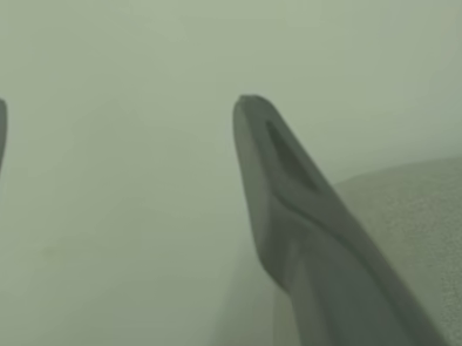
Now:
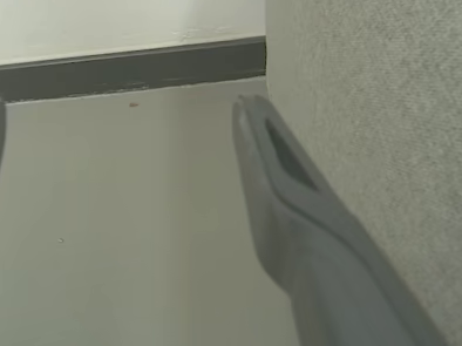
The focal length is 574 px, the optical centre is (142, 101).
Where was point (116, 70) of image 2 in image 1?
out of view
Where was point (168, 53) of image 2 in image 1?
out of view
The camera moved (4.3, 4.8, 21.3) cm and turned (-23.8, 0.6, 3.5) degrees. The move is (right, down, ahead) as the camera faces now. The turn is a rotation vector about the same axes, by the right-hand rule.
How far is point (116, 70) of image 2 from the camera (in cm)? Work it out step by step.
Match in image 1: out of view, so can't triangulate
Estimated depth: about 54.4 cm
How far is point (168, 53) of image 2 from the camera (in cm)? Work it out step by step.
Match in image 1: out of view, so can't triangulate
Estimated depth: about 52.4 cm
